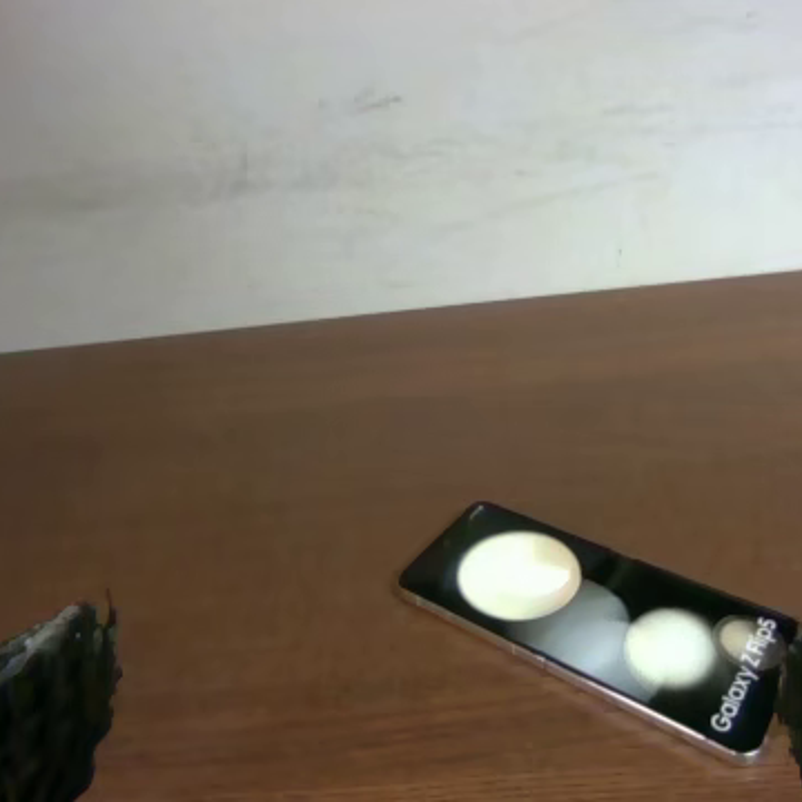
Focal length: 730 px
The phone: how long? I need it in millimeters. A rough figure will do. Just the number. 166
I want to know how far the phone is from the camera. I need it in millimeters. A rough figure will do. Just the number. 294
